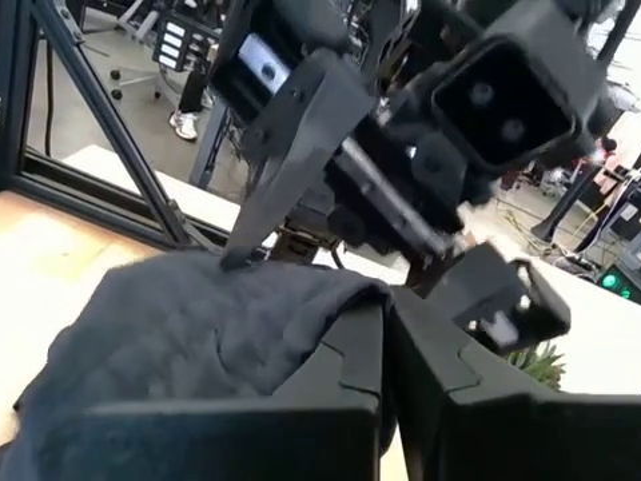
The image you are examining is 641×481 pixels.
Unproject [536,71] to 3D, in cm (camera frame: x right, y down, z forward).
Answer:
(7.6, -6.0, 15.0)

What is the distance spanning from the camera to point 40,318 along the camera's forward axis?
40.1 centimetres

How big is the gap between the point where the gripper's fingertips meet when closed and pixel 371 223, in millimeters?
97

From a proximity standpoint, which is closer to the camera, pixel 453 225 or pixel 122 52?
pixel 453 225

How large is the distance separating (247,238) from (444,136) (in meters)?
0.091

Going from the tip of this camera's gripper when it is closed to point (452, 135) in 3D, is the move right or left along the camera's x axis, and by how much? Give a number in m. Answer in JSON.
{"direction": "right", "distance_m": 0.040}

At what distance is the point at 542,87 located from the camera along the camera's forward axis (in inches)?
5.97

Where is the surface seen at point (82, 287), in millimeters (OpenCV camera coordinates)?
(-244, 49, 450)

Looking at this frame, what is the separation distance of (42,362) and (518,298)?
0.377 metres

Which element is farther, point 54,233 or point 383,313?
point 54,233

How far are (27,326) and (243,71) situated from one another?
0.343m

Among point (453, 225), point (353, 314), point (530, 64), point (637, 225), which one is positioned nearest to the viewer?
point (353, 314)

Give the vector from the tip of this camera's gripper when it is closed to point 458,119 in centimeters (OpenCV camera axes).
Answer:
(4.1, -6.7, 6.1)

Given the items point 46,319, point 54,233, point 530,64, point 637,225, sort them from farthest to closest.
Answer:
point 637,225
point 54,233
point 46,319
point 530,64

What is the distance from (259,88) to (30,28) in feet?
1.336

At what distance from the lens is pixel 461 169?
0.589 feet

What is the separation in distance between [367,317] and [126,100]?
3325 mm

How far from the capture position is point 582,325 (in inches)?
33.76

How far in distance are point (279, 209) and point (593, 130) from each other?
11.8 cm

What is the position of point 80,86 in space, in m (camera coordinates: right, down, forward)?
(-0.255, -0.164, 0.465)

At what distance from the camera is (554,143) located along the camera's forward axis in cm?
16.0

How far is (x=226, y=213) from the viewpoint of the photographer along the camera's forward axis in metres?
0.680

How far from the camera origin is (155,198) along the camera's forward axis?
51.8 cm

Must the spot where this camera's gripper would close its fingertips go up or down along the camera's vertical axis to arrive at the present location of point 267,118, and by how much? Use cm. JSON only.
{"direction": "up", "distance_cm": 6.9}

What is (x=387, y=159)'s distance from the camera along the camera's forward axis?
0.181 m

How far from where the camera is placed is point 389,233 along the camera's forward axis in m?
0.198

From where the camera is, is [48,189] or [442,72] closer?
[442,72]
